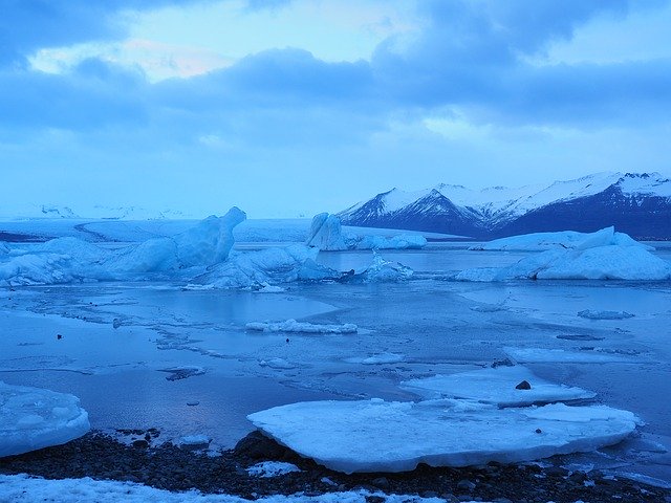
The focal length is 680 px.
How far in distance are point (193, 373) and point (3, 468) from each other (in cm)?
288

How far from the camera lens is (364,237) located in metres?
47.9

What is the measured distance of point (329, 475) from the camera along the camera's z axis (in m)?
3.98

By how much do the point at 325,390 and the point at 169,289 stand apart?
1159 centimetres

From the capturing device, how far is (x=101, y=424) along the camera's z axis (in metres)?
5.12

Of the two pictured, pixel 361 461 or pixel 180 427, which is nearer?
pixel 361 461

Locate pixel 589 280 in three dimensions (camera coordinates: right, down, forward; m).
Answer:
(7.44, 0.84, 19.91)

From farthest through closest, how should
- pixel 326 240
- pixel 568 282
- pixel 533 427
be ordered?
pixel 326 240 > pixel 568 282 > pixel 533 427

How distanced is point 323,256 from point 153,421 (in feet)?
104

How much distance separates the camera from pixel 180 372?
22.8 ft

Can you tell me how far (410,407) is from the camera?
5.15 metres

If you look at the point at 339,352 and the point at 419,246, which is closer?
the point at 339,352

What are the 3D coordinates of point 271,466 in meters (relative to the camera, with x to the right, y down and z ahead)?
(-0.39, 1.30, 4.12)

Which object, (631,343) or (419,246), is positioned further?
(419,246)

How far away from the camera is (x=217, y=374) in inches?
271

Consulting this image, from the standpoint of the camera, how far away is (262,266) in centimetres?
2261

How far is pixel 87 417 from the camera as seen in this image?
5000 millimetres

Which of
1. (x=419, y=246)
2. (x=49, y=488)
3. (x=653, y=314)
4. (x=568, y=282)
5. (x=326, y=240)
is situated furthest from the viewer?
(x=419, y=246)

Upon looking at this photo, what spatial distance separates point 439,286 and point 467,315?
602 centimetres

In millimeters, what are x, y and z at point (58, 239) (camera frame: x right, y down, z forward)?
(-10106, -439, 24781)

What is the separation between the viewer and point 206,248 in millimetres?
21625

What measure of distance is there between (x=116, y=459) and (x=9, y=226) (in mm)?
59236

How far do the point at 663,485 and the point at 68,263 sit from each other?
20.1 m
